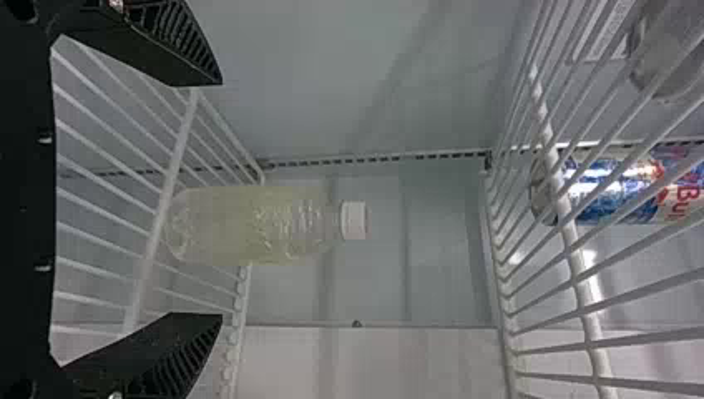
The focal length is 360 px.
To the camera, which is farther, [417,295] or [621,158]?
[417,295]

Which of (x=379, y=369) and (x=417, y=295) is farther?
(x=417, y=295)

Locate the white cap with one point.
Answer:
(352,221)

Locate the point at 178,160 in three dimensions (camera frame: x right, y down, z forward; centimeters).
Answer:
(-14.1, -3.0, 28.3)

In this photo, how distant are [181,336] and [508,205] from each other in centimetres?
32.5

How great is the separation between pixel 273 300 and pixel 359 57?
0.284 meters

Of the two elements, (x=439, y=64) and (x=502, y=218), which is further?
(x=502, y=218)

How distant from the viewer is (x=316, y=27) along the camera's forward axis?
268mm

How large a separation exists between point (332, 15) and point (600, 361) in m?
0.269

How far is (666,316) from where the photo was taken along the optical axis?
35.9cm

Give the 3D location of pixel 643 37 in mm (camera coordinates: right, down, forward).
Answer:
(113, -64, 142)

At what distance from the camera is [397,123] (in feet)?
1.225

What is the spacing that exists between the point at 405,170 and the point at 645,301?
11.29 inches

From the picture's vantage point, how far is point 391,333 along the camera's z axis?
37.1 centimetres

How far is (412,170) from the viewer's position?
45.0 cm

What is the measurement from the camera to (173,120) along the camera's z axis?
14.64 inches

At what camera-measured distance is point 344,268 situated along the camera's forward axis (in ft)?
1.396

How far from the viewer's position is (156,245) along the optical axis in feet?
0.836
